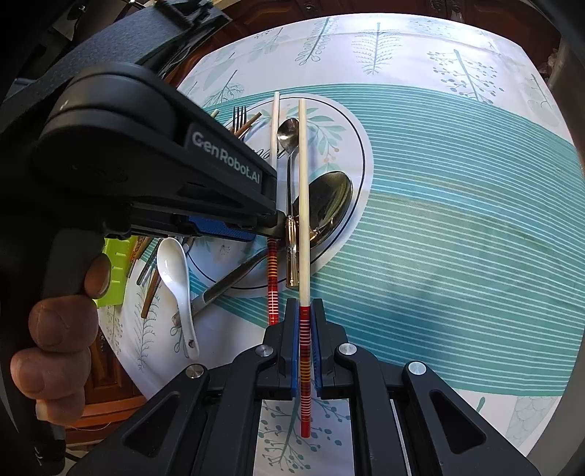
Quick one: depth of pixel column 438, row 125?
130 mm or so.
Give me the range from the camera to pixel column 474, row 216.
It's roughly 112 mm from the lens.
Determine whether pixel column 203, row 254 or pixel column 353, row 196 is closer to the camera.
Pixel column 353, row 196 is closer to the camera.
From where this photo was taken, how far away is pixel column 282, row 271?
About 154 mm.
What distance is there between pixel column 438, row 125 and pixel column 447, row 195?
The distance is about 62 mm.
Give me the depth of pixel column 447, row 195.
About 122 mm from the camera.
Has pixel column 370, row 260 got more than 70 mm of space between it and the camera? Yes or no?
yes
